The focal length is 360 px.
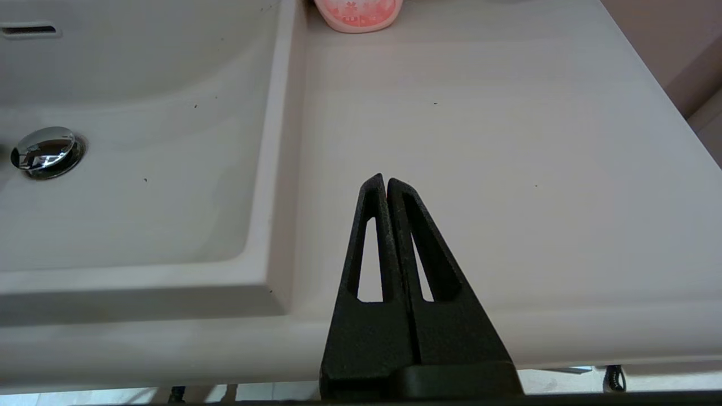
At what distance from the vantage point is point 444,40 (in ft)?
1.348

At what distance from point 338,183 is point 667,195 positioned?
275 mm

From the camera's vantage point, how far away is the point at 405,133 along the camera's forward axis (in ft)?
1.132

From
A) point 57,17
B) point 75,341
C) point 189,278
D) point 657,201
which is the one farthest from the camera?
point 57,17

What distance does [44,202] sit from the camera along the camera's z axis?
1.255 ft

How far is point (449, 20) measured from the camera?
42.9cm

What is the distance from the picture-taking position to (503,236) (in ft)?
0.936

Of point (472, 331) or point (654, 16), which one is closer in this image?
point (472, 331)

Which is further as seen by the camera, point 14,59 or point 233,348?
point 14,59

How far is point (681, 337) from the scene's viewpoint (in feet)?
0.787

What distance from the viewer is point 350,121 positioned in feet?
1.167

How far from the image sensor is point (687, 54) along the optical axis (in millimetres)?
612

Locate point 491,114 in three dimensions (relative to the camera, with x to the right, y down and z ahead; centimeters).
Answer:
(12.5, -8.8, 35.2)

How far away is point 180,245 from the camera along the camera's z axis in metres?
0.331

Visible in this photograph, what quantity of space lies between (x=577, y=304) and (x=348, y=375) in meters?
0.248

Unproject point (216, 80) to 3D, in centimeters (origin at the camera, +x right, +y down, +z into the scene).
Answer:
(-17.4, -14.8, 42.9)

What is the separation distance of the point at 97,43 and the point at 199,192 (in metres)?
0.226

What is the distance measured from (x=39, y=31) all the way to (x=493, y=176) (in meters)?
0.511

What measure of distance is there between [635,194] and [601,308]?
0.110m

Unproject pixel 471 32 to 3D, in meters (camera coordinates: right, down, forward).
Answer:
(0.126, -0.199, 0.416)

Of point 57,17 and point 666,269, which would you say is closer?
point 666,269

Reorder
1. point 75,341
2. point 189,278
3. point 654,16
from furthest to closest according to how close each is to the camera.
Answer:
point 654,16, point 75,341, point 189,278

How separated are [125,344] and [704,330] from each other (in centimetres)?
40.3
